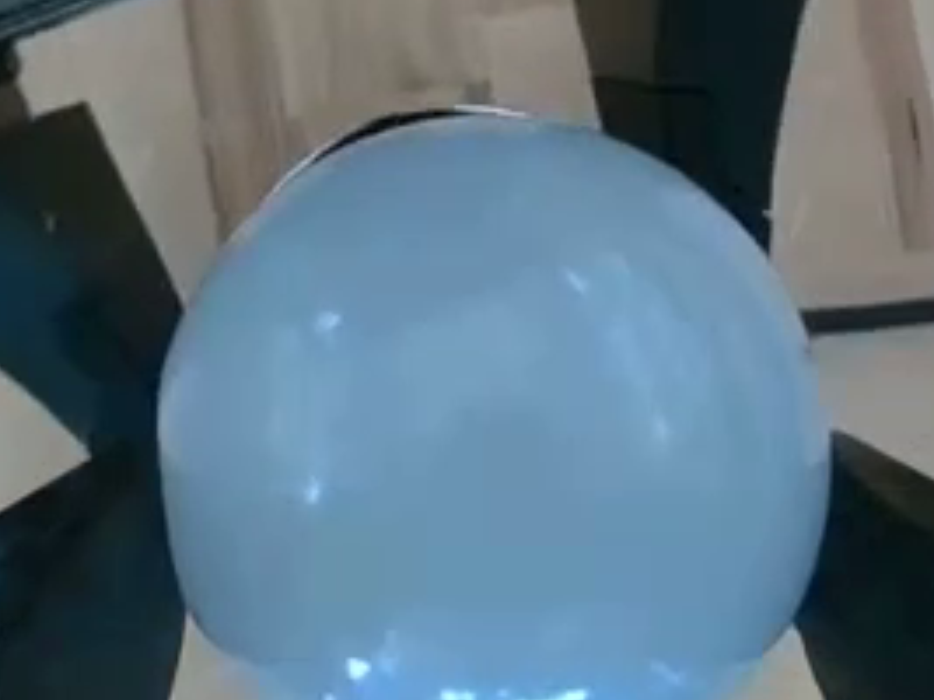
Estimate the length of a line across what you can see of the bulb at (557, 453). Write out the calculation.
Physical size ≈ 5.3 cm
Edges: (162, 453), (827, 453)
Size in pixels = 827 - 162 = 665 px
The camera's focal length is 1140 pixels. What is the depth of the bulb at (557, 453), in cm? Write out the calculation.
Distance = focal length * physical size / size in pixels = 1140 * 5.3 / 665 = 9.1 cm
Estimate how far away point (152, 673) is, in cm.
9.2
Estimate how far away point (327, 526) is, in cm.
8.7
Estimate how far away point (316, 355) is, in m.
0.087
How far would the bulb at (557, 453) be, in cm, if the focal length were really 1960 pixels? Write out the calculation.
Distance = focal length * physical size / size in pixels = 1960 * 5.3 / 665 = 15.6 cm
